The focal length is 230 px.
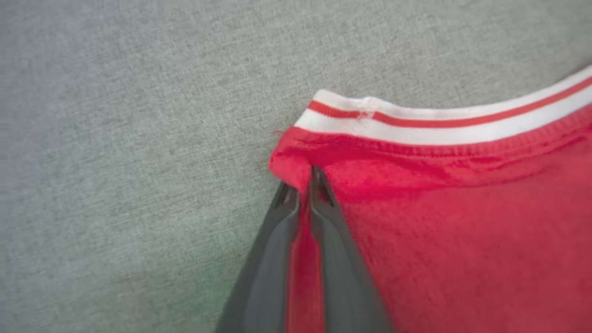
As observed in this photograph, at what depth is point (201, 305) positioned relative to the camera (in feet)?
0.315

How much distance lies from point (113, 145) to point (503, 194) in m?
0.175

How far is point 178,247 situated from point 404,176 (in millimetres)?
102

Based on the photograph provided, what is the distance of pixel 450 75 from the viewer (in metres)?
0.100

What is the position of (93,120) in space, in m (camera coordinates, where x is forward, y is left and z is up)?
(0.098, 0.091, 0.017)

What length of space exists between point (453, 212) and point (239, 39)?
12.2 centimetres

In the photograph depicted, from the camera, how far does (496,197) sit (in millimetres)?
98

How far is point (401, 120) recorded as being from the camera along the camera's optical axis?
0.318ft

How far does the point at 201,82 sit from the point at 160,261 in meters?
0.080

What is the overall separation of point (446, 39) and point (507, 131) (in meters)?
0.050

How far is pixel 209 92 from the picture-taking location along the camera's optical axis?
9.9cm

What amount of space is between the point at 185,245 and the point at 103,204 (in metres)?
0.041

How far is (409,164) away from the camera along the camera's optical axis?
3.74 inches

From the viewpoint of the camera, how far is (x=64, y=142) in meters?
0.097

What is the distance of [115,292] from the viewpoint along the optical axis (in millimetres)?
96

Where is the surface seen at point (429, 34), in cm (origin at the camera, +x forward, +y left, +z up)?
(10.1, -6.1, 5.7)

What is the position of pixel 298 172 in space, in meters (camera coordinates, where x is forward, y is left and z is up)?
(0.090, -0.001, -0.005)

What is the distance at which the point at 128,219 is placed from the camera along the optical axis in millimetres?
96
